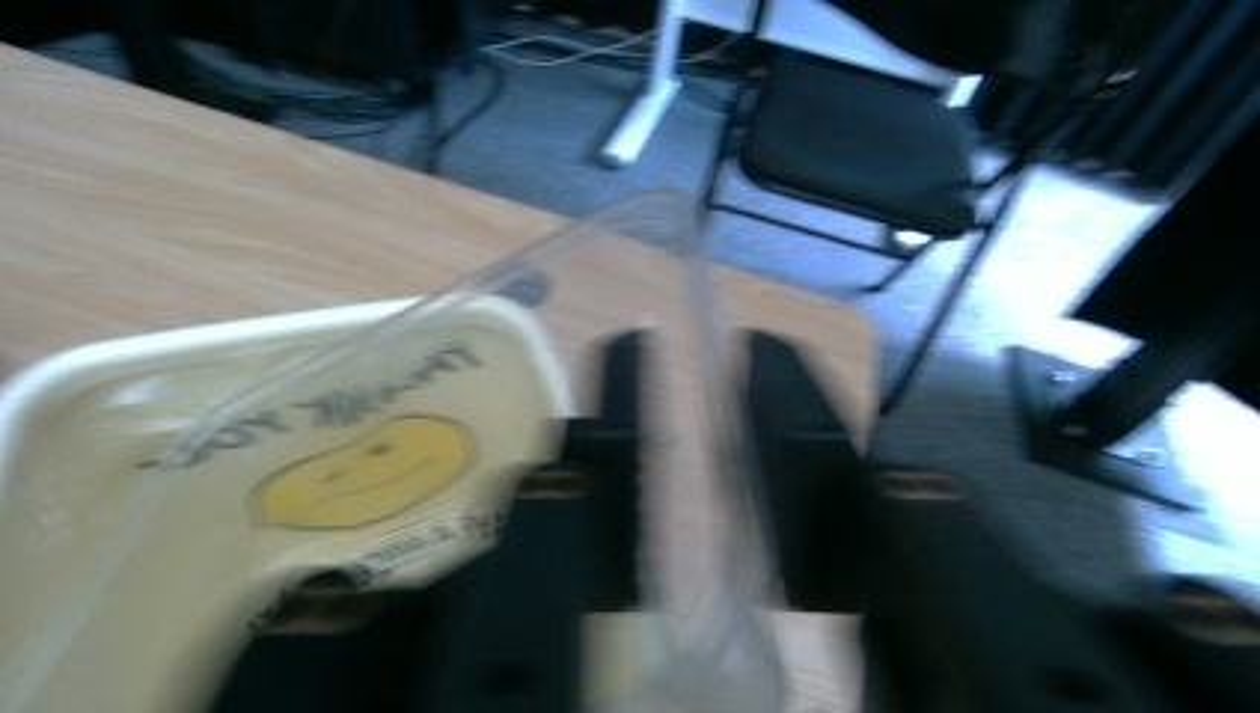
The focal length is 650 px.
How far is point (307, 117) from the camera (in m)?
1.57
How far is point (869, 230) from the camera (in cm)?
156.9
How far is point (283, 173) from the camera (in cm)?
48.5
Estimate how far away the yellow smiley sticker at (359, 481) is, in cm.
27.1
